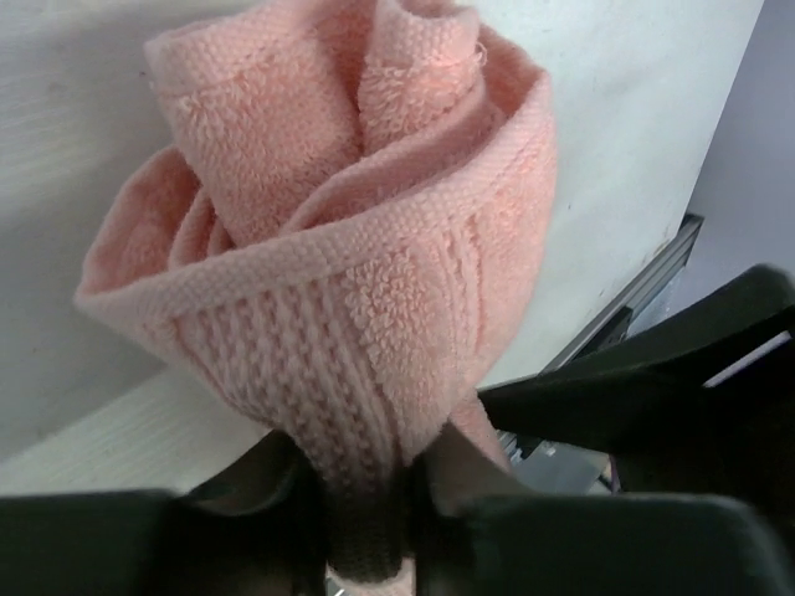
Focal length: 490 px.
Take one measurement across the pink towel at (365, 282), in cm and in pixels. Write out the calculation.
True span ≈ 9.4 cm
Endpoints: (102, 227), (521, 315)
Span in pixels = sqrt((521 - 102)^2 + (315 - 227)^2) = 428 px
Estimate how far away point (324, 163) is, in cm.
9.9
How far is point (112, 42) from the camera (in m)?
0.10
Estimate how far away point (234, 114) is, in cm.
8.8
